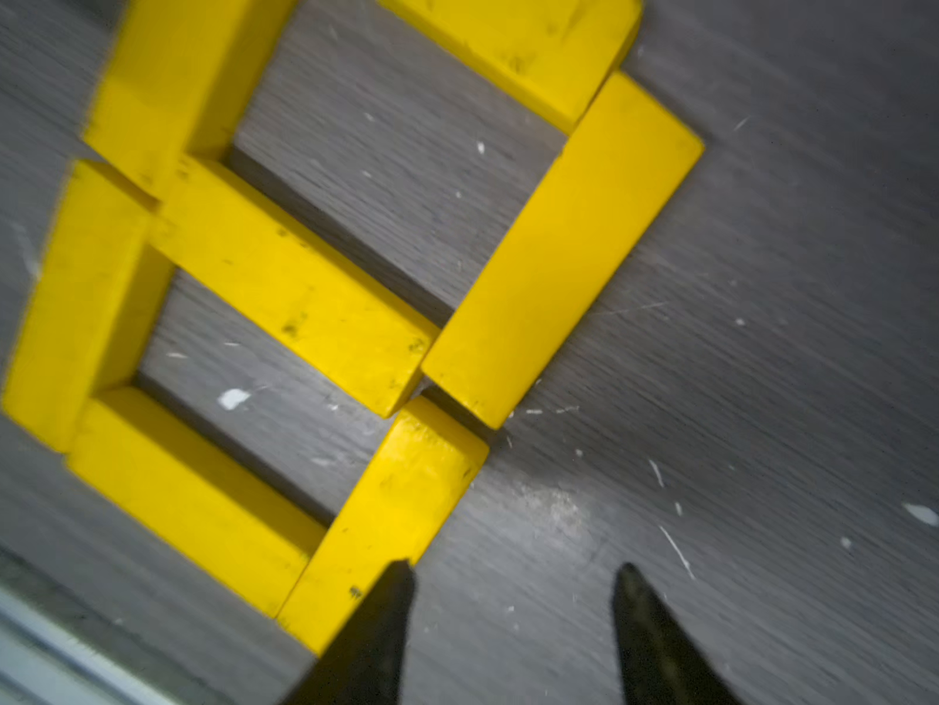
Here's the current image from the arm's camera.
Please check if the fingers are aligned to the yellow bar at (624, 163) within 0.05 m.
No
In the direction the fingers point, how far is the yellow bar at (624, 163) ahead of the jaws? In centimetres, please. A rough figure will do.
4
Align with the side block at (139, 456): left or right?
left
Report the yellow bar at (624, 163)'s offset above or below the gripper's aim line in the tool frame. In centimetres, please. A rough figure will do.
8 up
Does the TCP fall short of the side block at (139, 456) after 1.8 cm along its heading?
Yes
